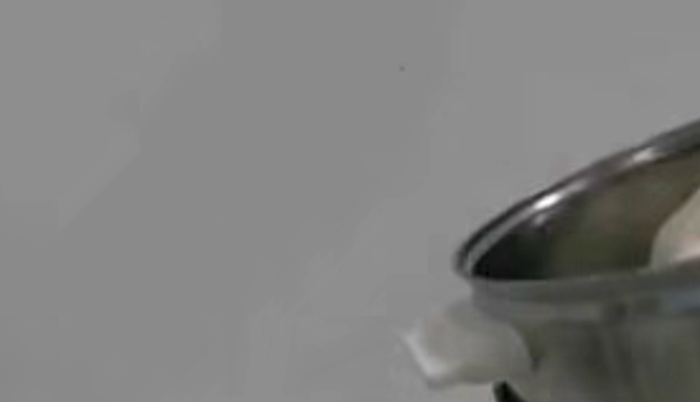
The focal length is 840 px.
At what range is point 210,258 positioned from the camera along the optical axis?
27.25 inches

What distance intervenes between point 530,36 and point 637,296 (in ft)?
1.440

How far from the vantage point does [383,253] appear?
28.04 inches

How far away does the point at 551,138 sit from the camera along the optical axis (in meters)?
0.725

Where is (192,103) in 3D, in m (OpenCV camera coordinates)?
(-0.129, -0.079, 0.685)

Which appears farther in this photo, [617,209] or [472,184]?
[472,184]

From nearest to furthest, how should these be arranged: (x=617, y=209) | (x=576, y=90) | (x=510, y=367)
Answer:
1. (x=510, y=367)
2. (x=617, y=209)
3. (x=576, y=90)

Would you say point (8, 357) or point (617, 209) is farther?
point (8, 357)

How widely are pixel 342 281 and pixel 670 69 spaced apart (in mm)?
311

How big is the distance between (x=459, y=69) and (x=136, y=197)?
11.04 inches

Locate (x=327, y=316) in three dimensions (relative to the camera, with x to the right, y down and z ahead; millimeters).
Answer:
(-21, 98, 709)

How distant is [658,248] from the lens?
482 mm

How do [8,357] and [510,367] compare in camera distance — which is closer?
[510,367]

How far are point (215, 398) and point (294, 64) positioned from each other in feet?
0.932

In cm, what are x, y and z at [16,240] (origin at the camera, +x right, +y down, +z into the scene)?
(-27.7, 3.1, 66.9)

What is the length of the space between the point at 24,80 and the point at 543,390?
48.9 centimetres

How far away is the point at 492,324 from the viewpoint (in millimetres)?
381

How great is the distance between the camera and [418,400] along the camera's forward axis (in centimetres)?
72.5

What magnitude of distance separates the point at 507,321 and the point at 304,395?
372mm

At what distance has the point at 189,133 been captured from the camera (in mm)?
685

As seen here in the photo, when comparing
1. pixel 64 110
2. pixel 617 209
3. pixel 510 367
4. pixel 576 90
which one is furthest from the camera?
pixel 576 90

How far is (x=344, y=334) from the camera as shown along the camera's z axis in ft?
2.335

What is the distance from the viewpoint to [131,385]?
2.259 feet
